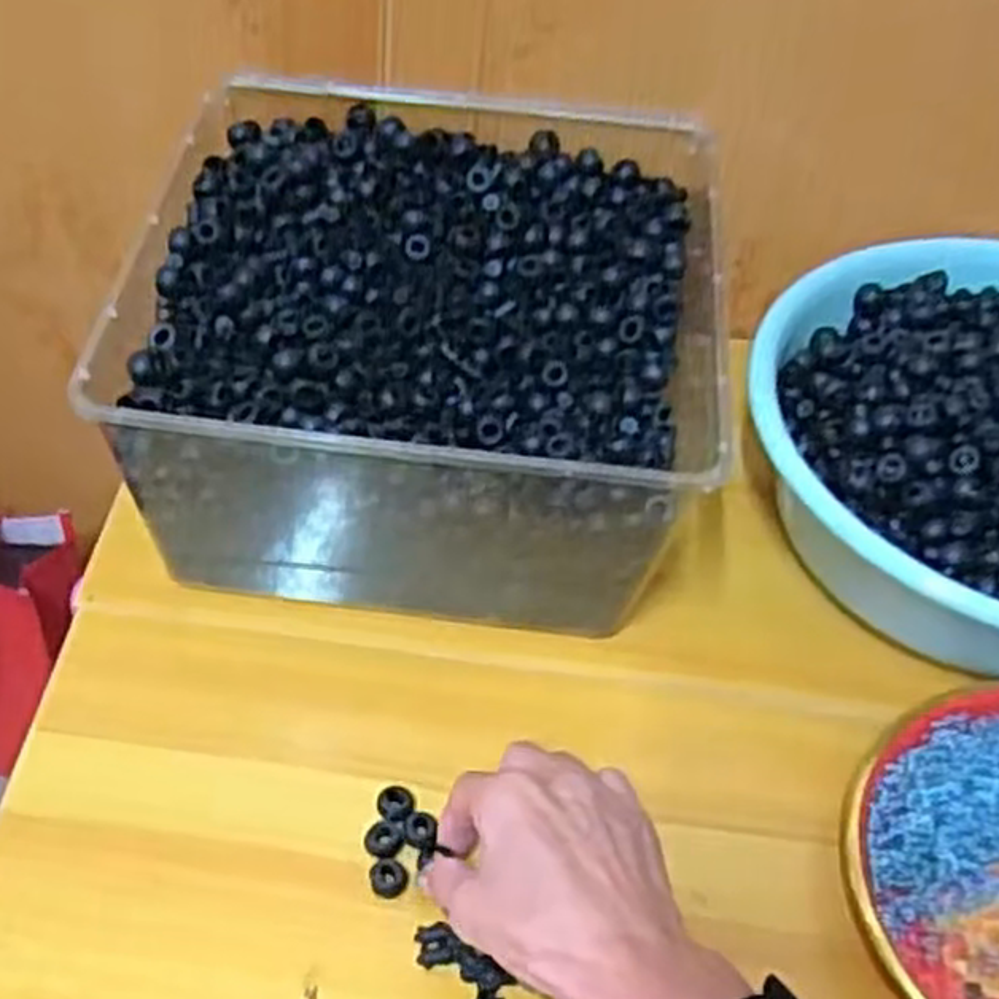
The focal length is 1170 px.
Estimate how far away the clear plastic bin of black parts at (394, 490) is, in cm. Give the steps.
Edges: (69, 380), (728, 380)
True size ~ 35.3 cm
Size in pixels = 728 - 69 = 659 px
Distance = focal length * true size / size in pixels = 1170 * 35.3 / 659 = 62.7 cm
